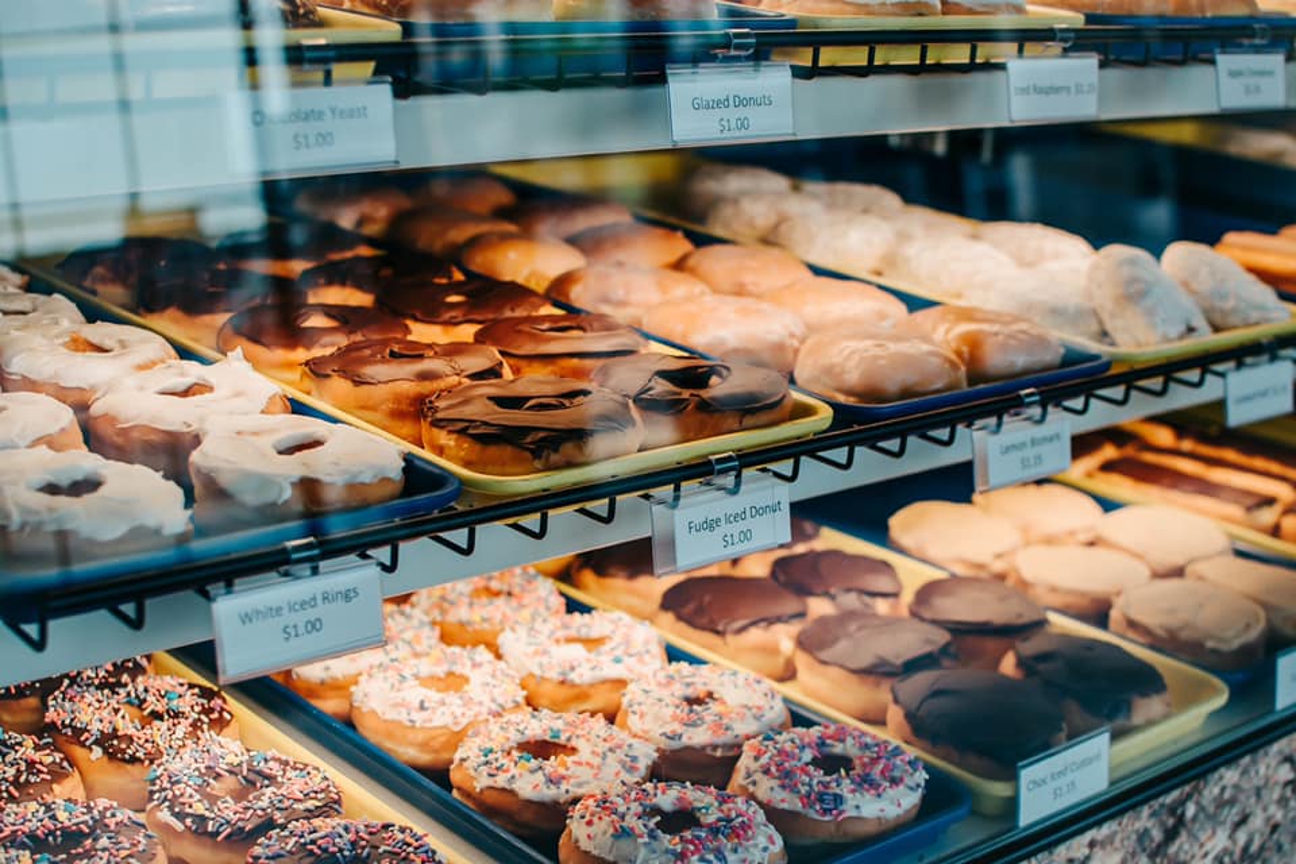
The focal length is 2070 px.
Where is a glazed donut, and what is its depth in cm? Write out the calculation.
Location: (531, 424)
Edges: (423, 427), (641, 424)
Span in pixels = sqrt((641 - 423)^2 + (427 - 424)^2) = 218 px
Real span: about 9.0 cm
Depth = focal length * real span / span in pixels = 2070 * 9.0 / 218 = 85.5 cm
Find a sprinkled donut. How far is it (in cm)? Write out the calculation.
Location: (544, 766)
Edges: (450, 779), (652, 749)
Span in pixels = sqrt((652 - 450)^2 + (779 - 749)^2) = 204 px
Real span: about 9.6 cm
Depth = focal length * real span / span in pixels = 2070 * 9.6 / 204 = 97.4 cm
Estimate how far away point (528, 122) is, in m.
0.846
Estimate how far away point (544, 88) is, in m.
0.855
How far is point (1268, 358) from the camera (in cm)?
111.2
